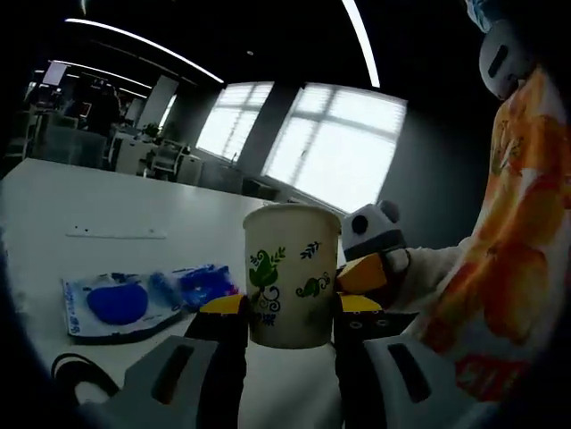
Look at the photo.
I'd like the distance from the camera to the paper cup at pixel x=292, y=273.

Approximately 0.09 m.

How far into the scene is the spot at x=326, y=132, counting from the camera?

Approximately 2.50 m.

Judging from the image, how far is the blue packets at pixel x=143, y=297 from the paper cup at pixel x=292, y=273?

Approximately 0.28 m.

